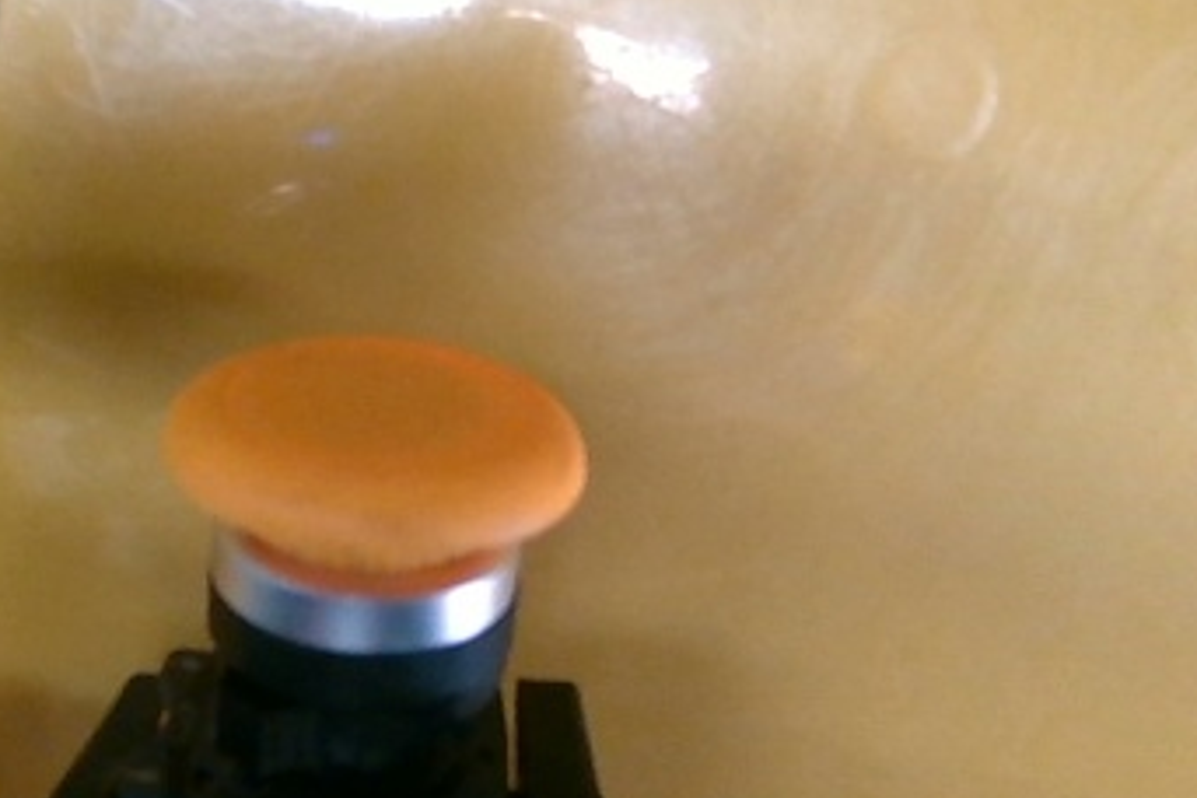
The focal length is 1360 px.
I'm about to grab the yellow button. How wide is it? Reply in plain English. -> Around 0.038 metres, I'd say.
